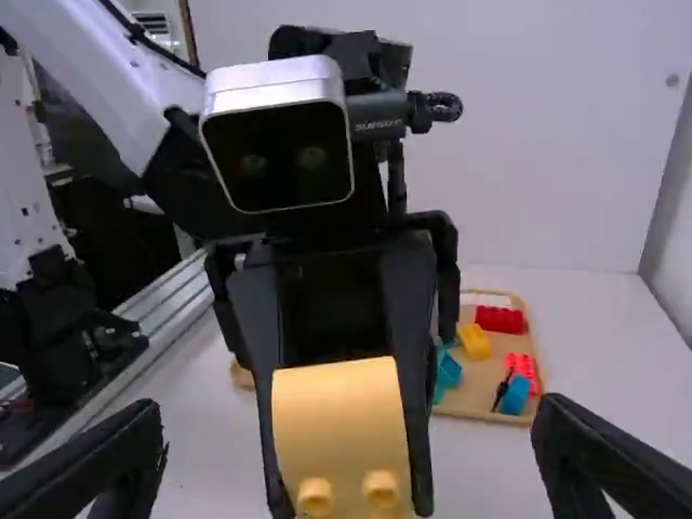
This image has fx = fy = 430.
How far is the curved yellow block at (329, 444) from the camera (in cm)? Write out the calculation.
True size ~ 3.2 cm
Edges: (276, 451), (406, 436)
Apparent size = sqrt((406 - 276)**2 + (451 - 436)**2) = 131 px
Distance = focal length * true size / apparent size = 430 * 3.2 / 131 = 10.5 cm
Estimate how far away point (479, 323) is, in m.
0.598
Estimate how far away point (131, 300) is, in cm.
67.5
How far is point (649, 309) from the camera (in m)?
0.625
